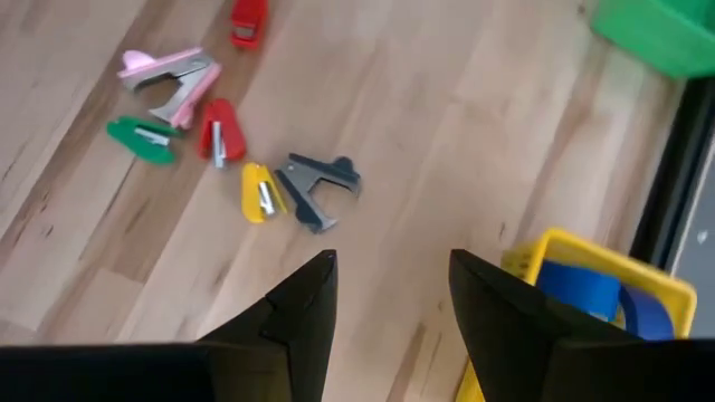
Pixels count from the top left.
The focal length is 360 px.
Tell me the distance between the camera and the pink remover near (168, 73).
9.1 inches

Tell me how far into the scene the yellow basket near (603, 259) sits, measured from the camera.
8.6 inches

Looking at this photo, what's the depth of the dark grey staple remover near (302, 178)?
9.3 inches

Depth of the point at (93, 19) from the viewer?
9.3 inches

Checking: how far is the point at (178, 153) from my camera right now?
9.4 inches

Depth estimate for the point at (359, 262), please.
10.0 inches

